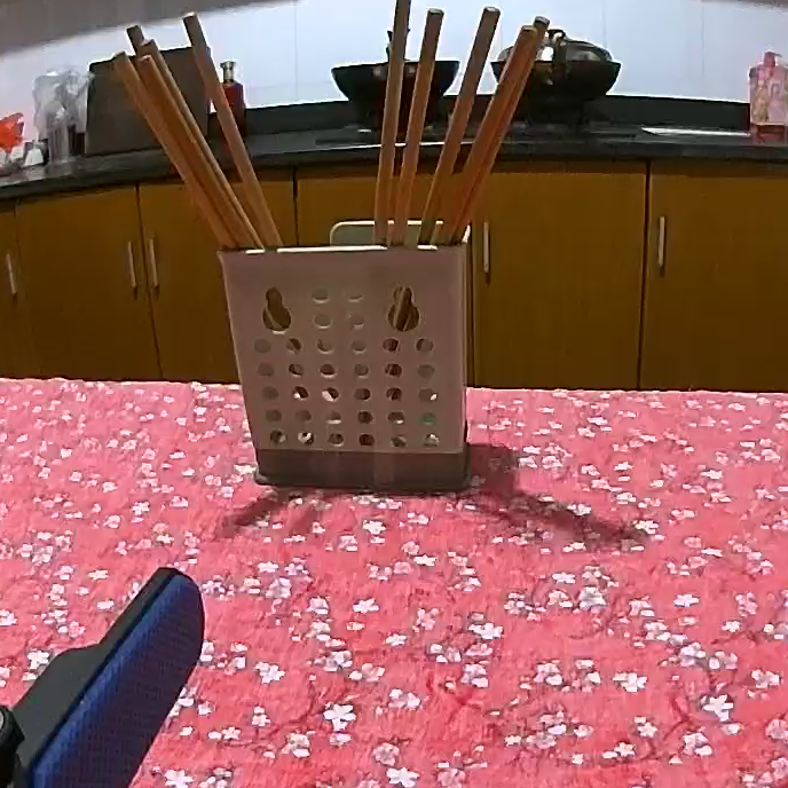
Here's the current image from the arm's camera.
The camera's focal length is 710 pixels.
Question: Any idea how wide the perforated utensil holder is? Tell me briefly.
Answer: 131 mm or so.

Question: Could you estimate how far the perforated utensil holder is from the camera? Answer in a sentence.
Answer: I'd estimate 379 mm.

